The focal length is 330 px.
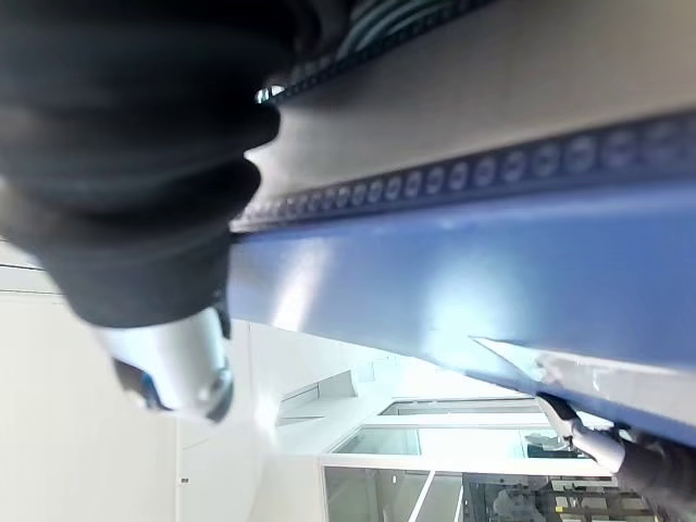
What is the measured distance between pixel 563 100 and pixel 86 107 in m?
0.067

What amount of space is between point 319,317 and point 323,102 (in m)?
0.057

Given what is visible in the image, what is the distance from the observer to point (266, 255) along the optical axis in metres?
0.075

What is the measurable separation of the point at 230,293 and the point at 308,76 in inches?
2.96

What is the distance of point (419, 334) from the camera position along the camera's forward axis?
0.088 meters

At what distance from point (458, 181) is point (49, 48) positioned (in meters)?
0.054

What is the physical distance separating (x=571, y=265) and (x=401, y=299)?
0.030 m

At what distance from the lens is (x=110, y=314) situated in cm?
6.6

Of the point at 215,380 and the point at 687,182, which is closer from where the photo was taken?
the point at 687,182

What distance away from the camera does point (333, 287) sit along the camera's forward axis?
3.04 inches

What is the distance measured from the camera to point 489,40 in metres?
0.054

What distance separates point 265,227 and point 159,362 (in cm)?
3.8

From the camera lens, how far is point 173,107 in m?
0.048

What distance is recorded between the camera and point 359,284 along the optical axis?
7.0 cm

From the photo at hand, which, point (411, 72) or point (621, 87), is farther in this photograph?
point (411, 72)

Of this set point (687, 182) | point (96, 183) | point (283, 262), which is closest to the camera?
point (687, 182)

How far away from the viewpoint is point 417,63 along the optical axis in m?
0.063

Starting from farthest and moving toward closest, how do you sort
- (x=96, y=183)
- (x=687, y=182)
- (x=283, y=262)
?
(x=283, y=262)
(x=96, y=183)
(x=687, y=182)

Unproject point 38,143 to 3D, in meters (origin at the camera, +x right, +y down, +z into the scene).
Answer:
(-0.047, -0.020, 0.051)

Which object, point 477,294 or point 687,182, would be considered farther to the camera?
point 477,294

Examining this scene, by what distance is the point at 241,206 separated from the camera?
62 mm

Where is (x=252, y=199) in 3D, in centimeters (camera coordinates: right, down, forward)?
(-1.7, -1.5, 6.8)

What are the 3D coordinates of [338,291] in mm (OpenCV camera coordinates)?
(0, 4, 78)
